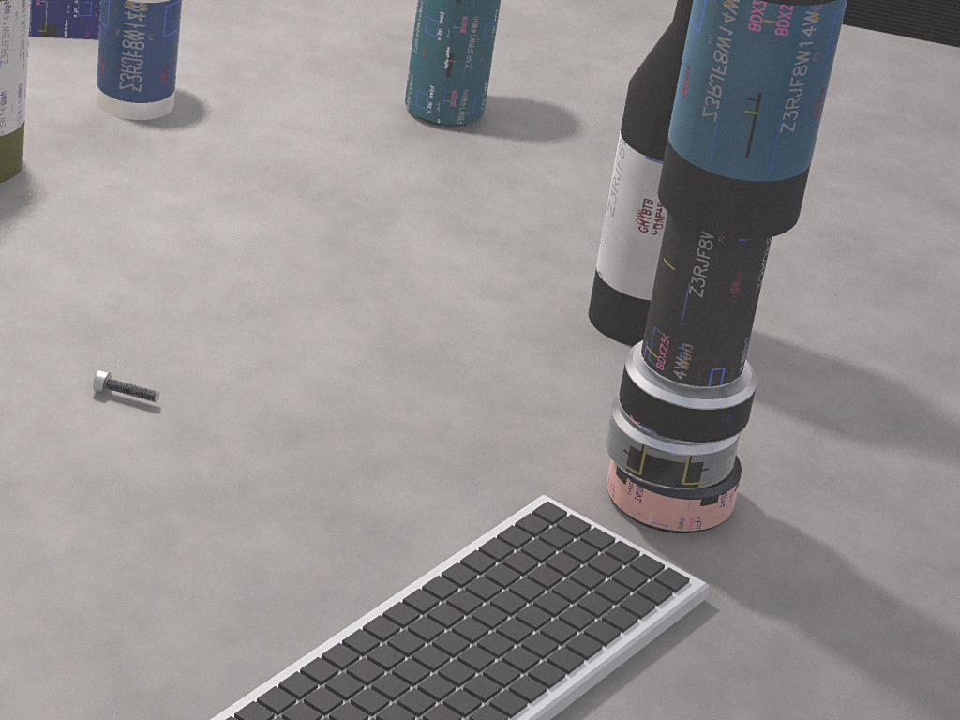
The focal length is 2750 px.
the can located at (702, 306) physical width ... 0.07m
